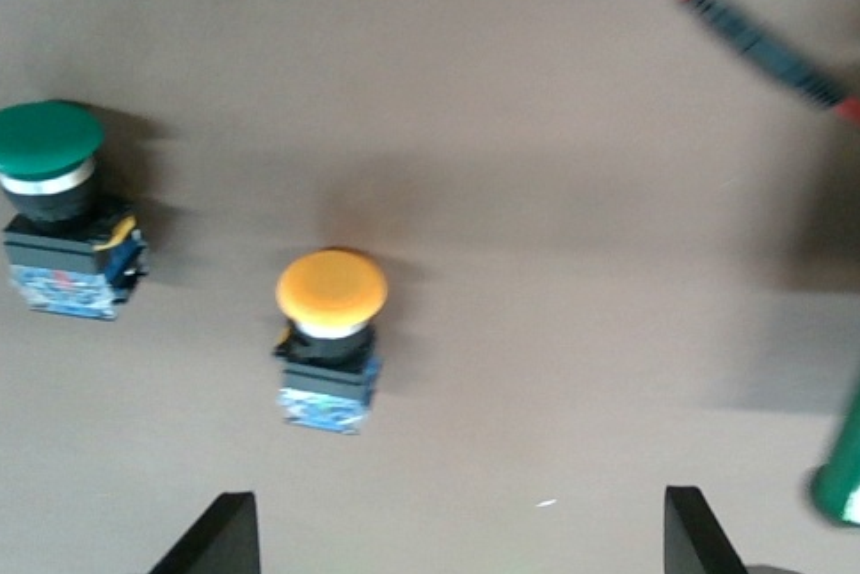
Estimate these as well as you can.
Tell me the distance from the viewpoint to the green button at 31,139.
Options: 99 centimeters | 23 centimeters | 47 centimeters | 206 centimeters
23 centimeters
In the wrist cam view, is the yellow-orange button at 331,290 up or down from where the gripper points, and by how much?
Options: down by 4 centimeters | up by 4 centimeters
up by 4 centimeters
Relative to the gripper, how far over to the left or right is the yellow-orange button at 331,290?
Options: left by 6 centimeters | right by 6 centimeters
left by 6 centimeters
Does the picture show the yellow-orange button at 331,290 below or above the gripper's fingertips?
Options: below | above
above
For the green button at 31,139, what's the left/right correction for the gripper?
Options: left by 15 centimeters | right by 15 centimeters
left by 15 centimeters
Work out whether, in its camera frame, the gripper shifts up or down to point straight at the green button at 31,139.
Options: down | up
up
